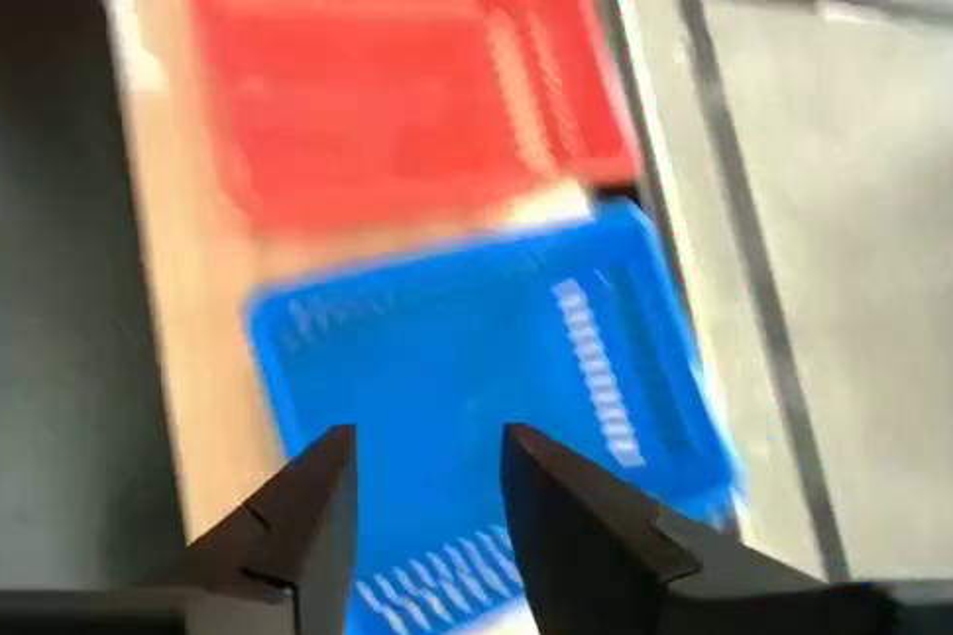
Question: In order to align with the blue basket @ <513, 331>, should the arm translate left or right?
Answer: Right

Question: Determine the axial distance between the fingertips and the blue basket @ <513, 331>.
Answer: 16.5 centimetres

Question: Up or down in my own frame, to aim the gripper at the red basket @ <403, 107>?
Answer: Up

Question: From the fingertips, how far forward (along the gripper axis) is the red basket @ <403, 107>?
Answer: 20.4 centimetres

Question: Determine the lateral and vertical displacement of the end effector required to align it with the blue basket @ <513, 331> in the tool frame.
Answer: Right by 4.4 centimetres and down by 3.3 centimetres

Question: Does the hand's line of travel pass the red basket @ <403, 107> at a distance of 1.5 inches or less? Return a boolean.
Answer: False

